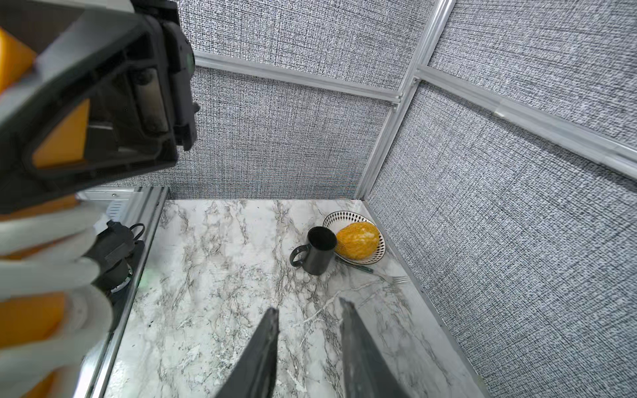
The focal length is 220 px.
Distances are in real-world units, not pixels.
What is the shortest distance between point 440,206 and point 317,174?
0.429 m

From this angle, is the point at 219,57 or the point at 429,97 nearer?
the point at 219,57

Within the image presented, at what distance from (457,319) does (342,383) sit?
1.196ft

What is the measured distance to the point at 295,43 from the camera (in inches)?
23.25

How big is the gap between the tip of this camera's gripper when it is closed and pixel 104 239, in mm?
471

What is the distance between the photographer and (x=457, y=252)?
1.976 feet

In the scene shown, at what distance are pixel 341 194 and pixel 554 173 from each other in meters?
0.635

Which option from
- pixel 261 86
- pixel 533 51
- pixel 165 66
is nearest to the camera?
pixel 165 66

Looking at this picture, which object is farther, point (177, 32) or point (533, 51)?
point (533, 51)

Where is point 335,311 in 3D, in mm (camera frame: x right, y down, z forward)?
(60, 271, 544)

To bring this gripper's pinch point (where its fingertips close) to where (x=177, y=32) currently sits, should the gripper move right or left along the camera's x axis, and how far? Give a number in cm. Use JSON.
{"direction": "left", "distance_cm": 6.1}

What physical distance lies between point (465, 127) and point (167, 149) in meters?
0.694

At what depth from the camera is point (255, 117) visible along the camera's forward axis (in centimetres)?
67.6

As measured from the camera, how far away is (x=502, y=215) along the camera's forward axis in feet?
1.666

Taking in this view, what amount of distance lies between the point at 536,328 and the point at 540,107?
41.3 cm

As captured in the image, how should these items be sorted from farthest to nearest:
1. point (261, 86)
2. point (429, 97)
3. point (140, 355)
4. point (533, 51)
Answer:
point (429, 97), point (261, 86), point (533, 51), point (140, 355)

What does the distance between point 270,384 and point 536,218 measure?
1.967 feet

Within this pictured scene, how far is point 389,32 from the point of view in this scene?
2.084 ft

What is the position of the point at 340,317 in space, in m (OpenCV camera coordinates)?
(0.071, 0.280, 0.536)

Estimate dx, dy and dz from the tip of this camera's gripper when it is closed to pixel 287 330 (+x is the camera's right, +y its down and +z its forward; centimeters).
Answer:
(-5.1, 23.0, 39.2)

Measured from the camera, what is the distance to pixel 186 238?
0.602 metres

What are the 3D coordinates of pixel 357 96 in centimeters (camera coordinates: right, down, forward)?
(15.1, -29.5, 72.2)

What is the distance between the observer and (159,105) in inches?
3.96

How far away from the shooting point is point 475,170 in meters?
0.564

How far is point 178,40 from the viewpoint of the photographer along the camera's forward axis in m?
0.101

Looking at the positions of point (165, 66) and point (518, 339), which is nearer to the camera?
point (165, 66)

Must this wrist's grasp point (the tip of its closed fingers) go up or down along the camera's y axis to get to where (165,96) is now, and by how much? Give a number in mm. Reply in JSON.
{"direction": "up", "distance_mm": 92}
